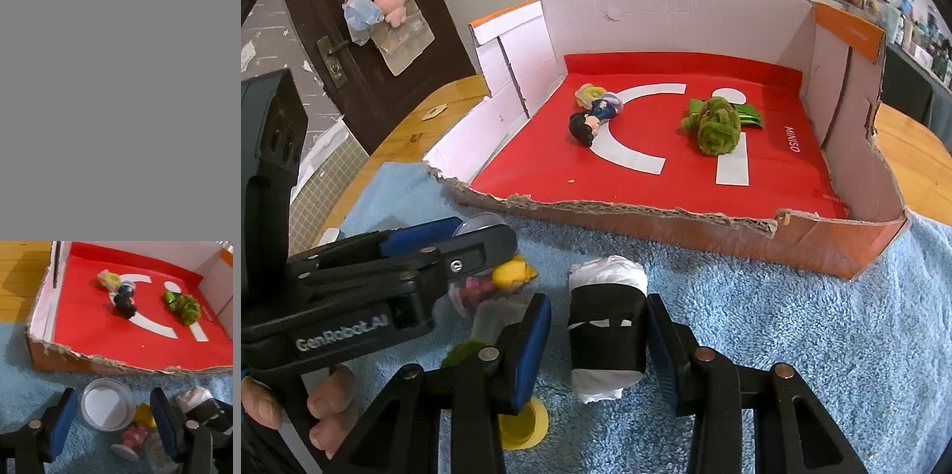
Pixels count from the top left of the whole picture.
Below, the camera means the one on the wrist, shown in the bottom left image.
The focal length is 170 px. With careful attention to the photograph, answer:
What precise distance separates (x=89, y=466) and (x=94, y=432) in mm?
26

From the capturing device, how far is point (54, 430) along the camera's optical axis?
0.251ft

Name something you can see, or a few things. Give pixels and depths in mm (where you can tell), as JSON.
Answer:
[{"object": "clear round cup", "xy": [107, 409]}, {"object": "small yellow-haired figurine", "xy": [135, 430], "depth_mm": 116}]

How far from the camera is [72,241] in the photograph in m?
0.201

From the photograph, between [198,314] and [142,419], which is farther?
[198,314]

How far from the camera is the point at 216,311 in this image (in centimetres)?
26.4

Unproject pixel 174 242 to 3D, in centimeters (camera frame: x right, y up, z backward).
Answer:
(9.8, 18.9, -22.6)

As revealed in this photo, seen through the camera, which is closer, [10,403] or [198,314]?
[10,403]

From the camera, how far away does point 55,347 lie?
0.095 meters

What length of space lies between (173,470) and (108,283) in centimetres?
20.4

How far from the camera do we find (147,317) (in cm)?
20.0

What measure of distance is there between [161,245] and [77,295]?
168 millimetres

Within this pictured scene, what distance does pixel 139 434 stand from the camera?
0.375ft

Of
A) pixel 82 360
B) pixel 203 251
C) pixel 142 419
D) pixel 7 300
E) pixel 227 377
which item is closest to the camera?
pixel 82 360

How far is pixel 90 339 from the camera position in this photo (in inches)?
6.13

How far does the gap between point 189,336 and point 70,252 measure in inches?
8.22

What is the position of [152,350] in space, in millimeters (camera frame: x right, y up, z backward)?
(35, 7, -169)

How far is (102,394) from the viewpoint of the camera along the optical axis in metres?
0.132
